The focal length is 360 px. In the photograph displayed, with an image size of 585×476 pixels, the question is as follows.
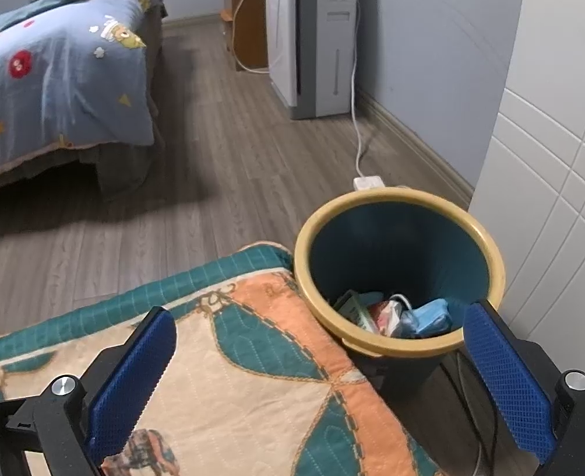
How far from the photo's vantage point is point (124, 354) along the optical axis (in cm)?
8.7

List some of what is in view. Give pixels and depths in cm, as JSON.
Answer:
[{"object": "patterned cushion", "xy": [234, 406], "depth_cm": 32.2}]

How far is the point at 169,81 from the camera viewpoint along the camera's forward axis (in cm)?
162.0

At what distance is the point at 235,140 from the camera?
114.1cm

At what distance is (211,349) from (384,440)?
0.20m

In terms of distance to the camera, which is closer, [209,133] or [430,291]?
[430,291]

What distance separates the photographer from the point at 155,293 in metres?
0.40

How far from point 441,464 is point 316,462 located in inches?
12.28

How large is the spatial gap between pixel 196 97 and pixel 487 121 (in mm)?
1188

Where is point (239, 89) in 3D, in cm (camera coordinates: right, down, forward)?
(-24.1, -64.6, 147.6)

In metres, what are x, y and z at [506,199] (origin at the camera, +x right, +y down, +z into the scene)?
(0.352, -0.058, 0.516)

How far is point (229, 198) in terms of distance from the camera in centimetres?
92.6

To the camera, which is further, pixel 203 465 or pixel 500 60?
pixel 500 60

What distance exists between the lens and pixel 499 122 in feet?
1.60

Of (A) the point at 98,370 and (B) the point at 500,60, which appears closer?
(A) the point at 98,370

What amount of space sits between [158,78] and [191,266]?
4.432 feet

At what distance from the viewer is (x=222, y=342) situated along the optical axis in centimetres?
36.9

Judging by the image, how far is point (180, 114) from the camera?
4.309 ft
